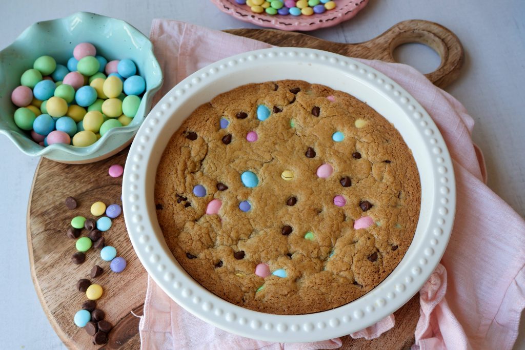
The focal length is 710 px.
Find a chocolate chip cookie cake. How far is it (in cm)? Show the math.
Position in the image: (287, 198)
Edges: (155, 187), (417, 206)
Size in pixels = sqrt((417 - 155)^2 + (206 - 187)^2) = 263 px
Physical size: about 22.2 cm
Depth = focal length * physical size / size in pixels = 710 * 22.2 / 263 = 59.9 cm
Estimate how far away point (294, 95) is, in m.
0.643
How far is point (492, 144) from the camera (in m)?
0.712
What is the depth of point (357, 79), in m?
0.633
